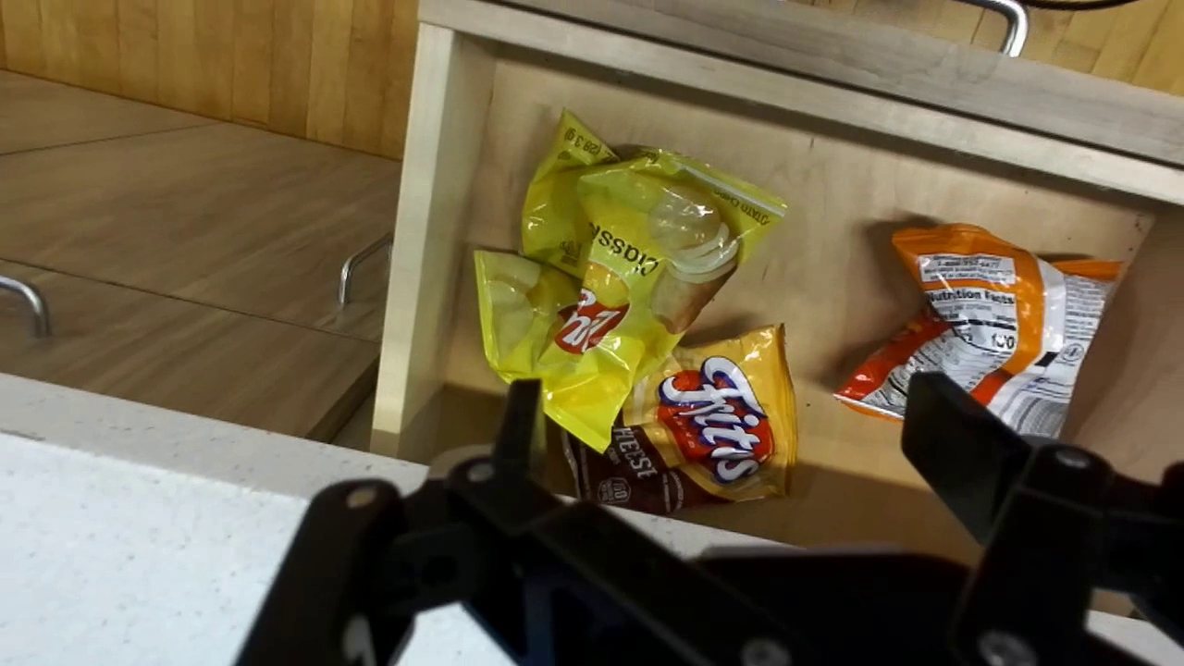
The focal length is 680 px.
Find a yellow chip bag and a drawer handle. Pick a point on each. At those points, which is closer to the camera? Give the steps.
Yellow chip bag: at (647, 223), depth ~ 31.6 cm
Drawer handle: at (10, 283), depth ~ 35.2 cm
Depths: 31.6 < 35.2
Closer to the camera: yellow chip bag
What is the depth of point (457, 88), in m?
0.269
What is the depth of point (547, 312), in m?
0.343
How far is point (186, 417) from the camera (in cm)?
27.6
